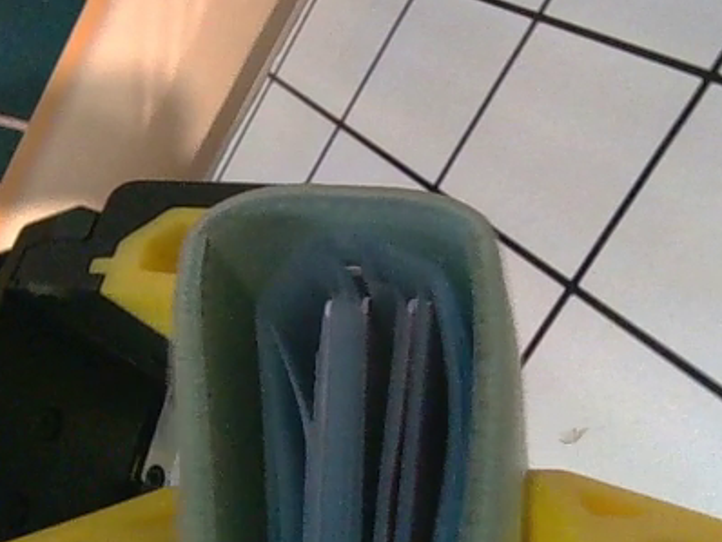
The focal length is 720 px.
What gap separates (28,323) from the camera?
0.139 metres

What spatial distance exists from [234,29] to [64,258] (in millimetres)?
487

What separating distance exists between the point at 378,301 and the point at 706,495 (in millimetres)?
208

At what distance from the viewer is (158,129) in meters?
0.590

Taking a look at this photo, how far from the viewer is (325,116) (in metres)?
0.456

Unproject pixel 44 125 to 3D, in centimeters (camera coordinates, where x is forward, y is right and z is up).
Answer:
(54.3, -24.2, 11.1)

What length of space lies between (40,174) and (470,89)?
0.362 m

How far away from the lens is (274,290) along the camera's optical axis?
0.098 meters

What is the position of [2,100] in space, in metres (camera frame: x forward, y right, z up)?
(0.518, -0.263, 0.125)

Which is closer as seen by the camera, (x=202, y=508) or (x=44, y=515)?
(x=202, y=508)

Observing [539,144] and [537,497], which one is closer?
[537,497]

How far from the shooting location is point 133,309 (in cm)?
13.1

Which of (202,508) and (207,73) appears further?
(207,73)

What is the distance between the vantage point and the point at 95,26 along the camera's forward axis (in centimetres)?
52.5

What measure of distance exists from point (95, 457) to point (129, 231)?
0.049 metres

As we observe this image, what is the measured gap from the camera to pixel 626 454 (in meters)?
0.270

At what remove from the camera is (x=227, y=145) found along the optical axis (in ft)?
1.769
